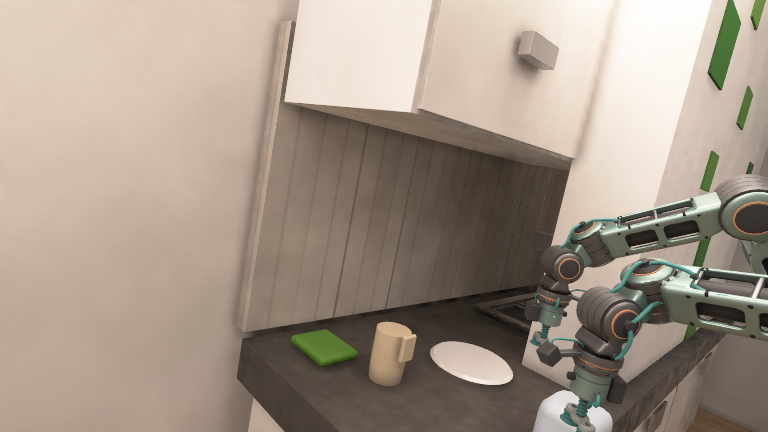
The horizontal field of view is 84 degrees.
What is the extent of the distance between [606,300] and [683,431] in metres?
2.767

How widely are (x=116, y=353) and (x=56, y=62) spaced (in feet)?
2.140

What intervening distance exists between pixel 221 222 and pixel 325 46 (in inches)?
20.47

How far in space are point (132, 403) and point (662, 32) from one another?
1.657 m

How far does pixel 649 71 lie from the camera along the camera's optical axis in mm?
1142

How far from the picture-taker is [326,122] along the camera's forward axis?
1206mm

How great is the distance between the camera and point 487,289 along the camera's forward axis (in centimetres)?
204.4

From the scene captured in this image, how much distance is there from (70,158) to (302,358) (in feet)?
2.311

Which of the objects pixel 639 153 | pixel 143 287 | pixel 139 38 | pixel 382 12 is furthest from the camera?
pixel 639 153

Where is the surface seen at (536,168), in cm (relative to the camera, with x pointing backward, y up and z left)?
(-209.8, 23.2, -74.5)

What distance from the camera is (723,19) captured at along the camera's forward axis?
1.154 meters

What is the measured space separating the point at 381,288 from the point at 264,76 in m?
0.803

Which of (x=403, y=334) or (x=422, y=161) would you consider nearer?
(x=403, y=334)

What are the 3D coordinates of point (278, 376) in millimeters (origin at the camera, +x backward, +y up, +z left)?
(-1051, -393, 258)

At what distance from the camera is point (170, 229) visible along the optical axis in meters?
1.041

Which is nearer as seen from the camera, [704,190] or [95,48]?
[95,48]

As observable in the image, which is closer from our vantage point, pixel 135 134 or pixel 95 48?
pixel 95 48

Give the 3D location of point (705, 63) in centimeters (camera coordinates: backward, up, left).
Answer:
(-114.1, 40.5, -85.4)

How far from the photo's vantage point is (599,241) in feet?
2.813

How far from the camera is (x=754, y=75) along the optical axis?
1652 mm

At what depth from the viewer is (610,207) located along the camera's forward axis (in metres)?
1.198

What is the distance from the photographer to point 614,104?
1200mm

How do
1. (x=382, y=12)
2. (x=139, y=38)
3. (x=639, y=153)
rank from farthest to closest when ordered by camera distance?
(x=639, y=153) → (x=139, y=38) → (x=382, y=12)
